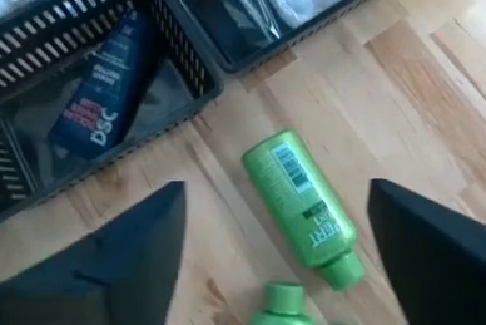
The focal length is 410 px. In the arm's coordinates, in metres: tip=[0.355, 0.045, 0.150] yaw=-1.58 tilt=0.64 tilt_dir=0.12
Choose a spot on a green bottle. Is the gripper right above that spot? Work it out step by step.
Green bottle: pixel (303, 203)
Going straight down, the gripper lands at: (285, 220)
Offset right in the picture ≈ 0.010 m
Offset up in the picture ≈ 0.009 m
Picture right, in the arm's axes = (cos(yaw), sin(yaw)) = (cos(-1.58), sin(-1.58)) = (-0.009, -1.000)
Picture up, in the arm's axes = (-sin(yaw), cos(yaw)) = (1.000, -0.009)
Move = offset right · picture right + offset up · picture up = 0.010 · (-0.009, -1.000) + 0.009 · (1.000, -0.009) = (0.009, -0.010) m
Target = tip + move = (0.355, 0.045) + (0.009, -0.010) = (0.364, 0.035) m
Length of the move = √(0.009² + (-0.010)²) = 0.013 m
Lined up (within 0.02 m)? 0.013 < 0.02, so yes
